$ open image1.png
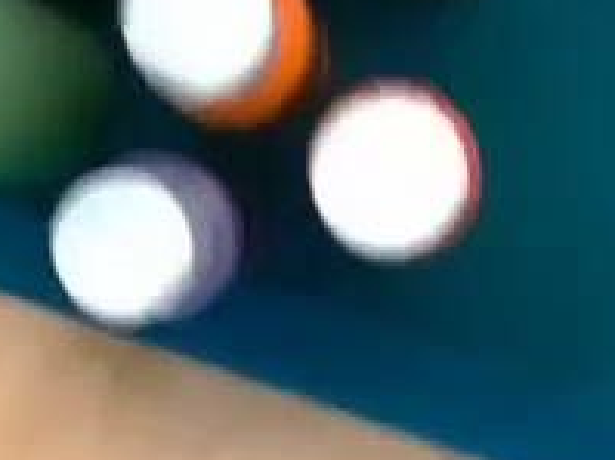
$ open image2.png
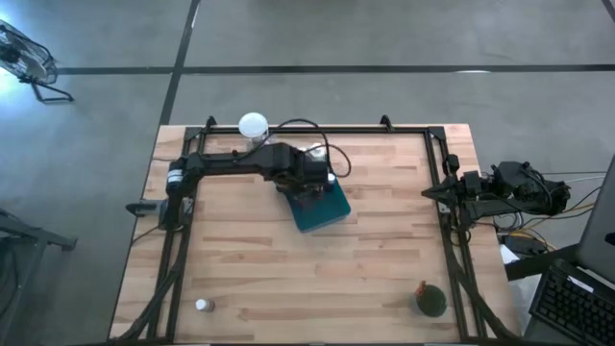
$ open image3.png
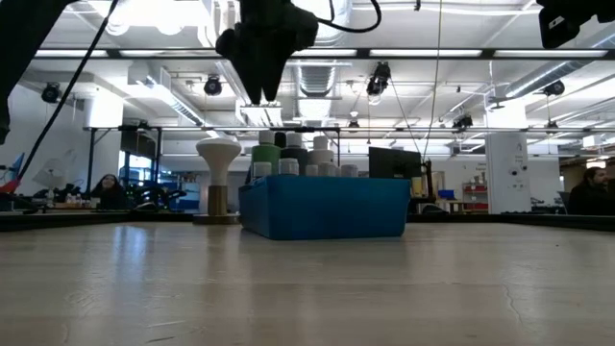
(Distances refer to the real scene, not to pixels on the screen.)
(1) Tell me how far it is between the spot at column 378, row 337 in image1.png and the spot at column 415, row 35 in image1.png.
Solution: Approximately 8.1 cm.
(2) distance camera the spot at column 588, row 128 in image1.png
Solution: Approximately 27.4 cm.
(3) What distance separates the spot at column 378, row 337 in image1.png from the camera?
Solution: Approximately 27.9 cm.
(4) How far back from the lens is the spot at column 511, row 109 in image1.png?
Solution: Approximately 27.5 cm.
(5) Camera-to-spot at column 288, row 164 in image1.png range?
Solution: Approximately 28.1 cm.
